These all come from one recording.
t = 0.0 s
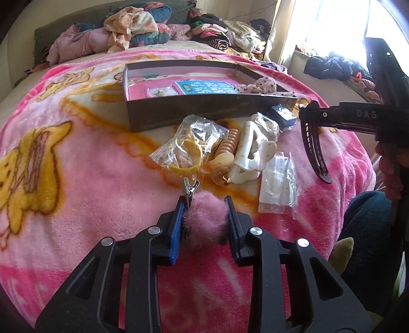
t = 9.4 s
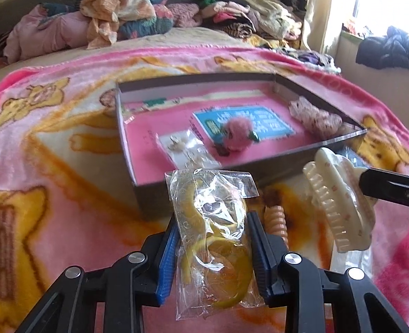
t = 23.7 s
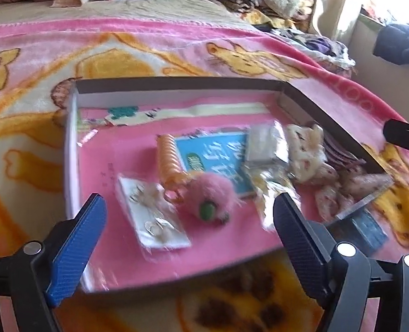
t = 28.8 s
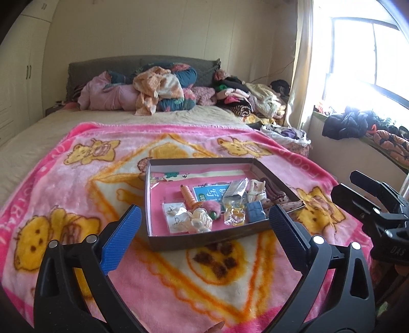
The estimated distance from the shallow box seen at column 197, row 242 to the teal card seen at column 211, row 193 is 14 cm.
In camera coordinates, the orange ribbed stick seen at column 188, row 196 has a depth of 30 cm.
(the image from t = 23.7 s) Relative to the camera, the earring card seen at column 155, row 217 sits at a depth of 18 cm.
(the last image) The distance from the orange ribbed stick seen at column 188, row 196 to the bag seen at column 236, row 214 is 10 cm.
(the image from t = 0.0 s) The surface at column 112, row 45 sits 71 cm from the camera.
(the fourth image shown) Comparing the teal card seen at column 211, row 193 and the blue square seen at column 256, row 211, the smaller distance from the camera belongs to the blue square.
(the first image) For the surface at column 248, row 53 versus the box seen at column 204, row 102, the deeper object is the surface at column 248, row 53.
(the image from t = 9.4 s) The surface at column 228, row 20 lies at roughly 137 cm from the camera.
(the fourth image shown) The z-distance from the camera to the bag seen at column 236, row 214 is 27 cm.
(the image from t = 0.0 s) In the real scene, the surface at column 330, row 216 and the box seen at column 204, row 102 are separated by 20 cm, point to point.
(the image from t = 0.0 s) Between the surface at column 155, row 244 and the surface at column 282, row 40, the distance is 207 cm.
